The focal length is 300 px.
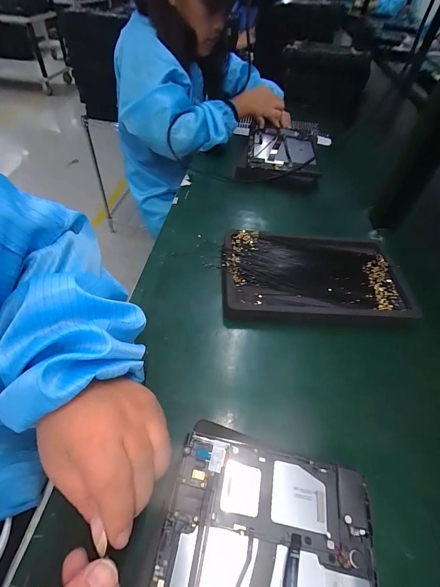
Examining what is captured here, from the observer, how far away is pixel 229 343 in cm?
34.8

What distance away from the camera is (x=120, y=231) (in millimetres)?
1585

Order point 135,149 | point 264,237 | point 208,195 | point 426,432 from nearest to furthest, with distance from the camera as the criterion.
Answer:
point 426,432
point 264,237
point 208,195
point 135,149

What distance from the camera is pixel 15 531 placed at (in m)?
0.215

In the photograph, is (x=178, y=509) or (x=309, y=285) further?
(x=309, y=285)

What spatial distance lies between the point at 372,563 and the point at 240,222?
444mm

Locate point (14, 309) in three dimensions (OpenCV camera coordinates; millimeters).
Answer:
(-165, 13, 239)

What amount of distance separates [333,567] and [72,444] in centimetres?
19.6

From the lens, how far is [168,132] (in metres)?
0.661

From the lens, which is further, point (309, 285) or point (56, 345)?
point (309, 285)

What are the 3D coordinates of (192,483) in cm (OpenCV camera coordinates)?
(-2.2, 14.8, 23.3)

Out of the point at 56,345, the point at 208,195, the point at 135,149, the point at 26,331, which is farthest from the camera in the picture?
the point at 135,149

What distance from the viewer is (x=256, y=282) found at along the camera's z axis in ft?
1.304

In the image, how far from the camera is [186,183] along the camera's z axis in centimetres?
57.9

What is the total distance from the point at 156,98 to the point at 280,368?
59.8cm

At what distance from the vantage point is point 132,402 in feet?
0.687

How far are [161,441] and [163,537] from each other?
2.71 inches

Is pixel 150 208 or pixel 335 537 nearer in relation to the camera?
pixel 335 537

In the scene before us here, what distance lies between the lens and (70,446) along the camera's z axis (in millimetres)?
178

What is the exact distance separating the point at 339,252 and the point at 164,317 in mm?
279

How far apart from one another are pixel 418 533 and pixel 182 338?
274 millimetres

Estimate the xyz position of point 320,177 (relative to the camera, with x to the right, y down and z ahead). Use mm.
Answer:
(200, -230, 592)

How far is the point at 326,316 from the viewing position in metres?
0.365
